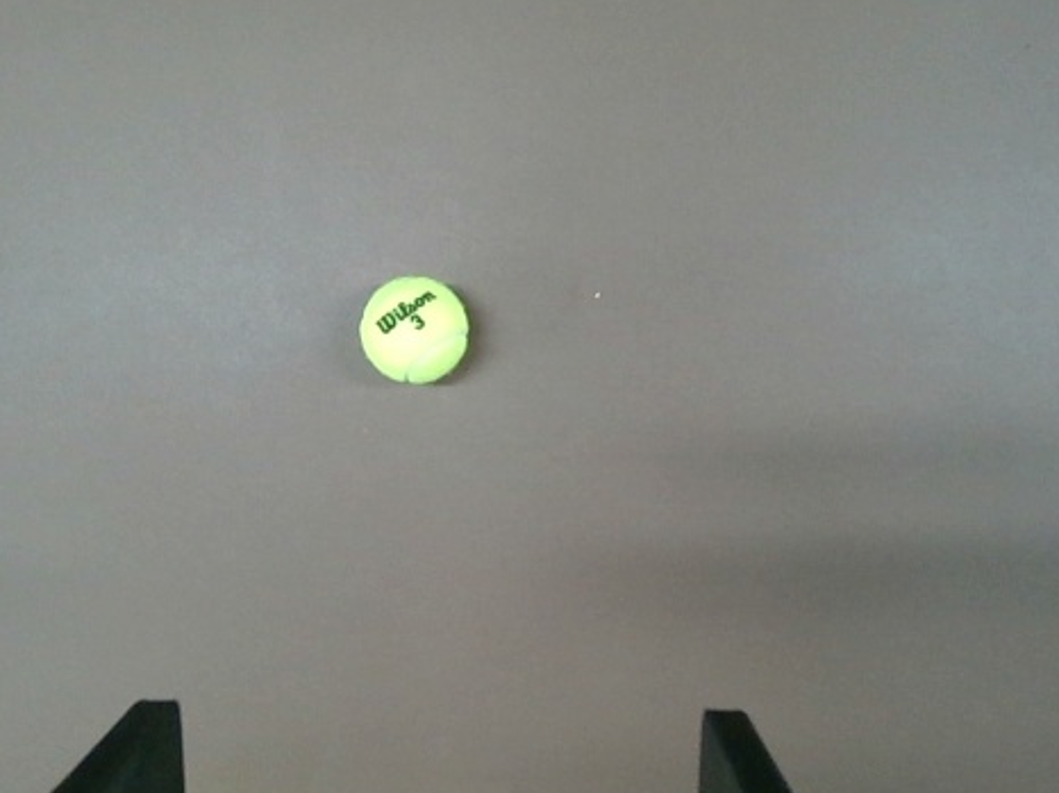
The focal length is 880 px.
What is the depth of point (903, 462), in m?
0.599
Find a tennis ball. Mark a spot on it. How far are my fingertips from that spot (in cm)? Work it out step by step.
Where the fingertips would meet: at (442, 758), depth: about 16.4 cm
Tennis ball: at (412, 326), depth: about 54.0 cm
Forward = object depth - fingertip depth = 54.0 - 16.4 = 37.6 cm
Right of the fingertips: about -4.2 cm
Down from the fingertips: about -12.3 cm
Distance = sqrt(forward^2 + right^2 + down^2) = sqrt(37.6^2 + (-4.2)^2 + (-12.3)^2) = 39.8 cm
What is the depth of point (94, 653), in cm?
63.0
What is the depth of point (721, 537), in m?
0.608
